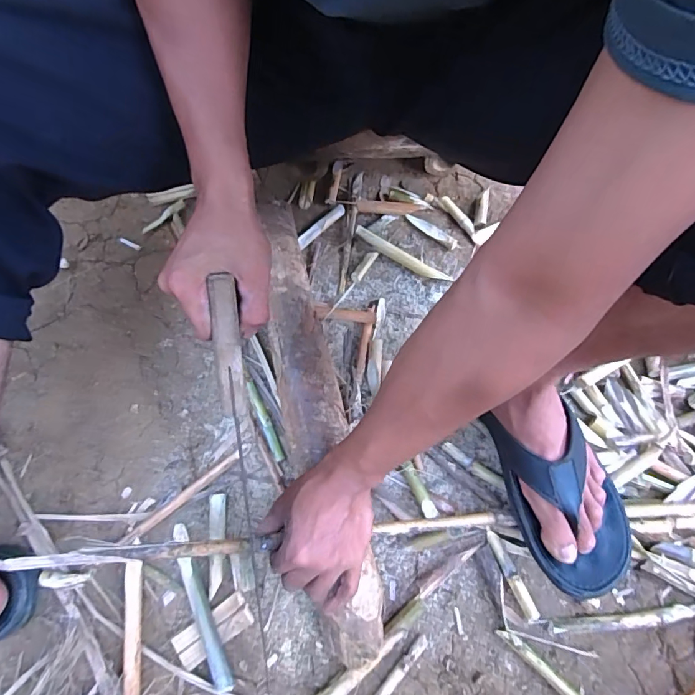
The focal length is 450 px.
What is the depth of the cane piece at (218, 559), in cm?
48.3
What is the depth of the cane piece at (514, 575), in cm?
47.6
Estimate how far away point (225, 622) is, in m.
0.456
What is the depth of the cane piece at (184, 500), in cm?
49.7
